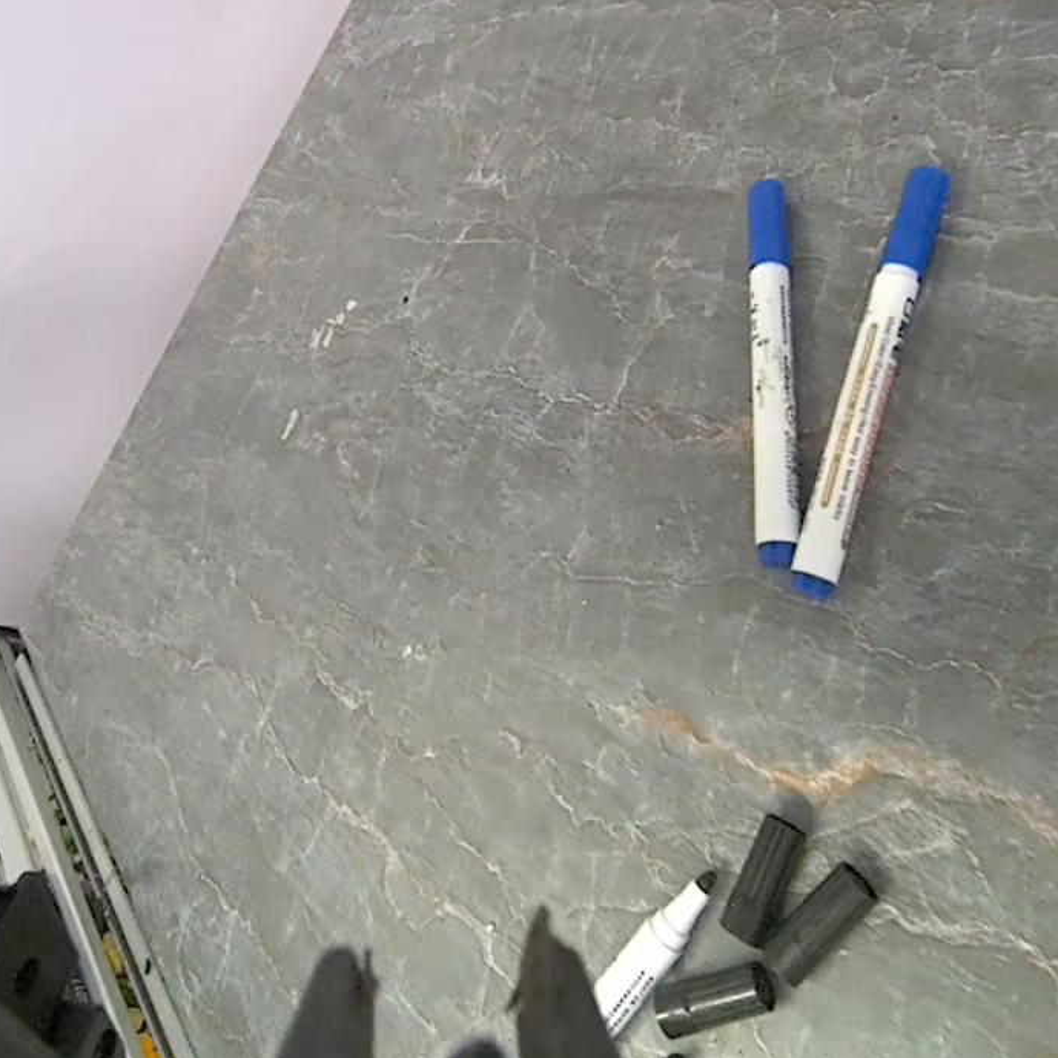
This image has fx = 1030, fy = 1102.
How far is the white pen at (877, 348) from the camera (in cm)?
32.2
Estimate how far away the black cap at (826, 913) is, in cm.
28.3
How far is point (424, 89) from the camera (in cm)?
58.0
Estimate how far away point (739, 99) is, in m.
0.422
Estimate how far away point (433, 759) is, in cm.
41.8
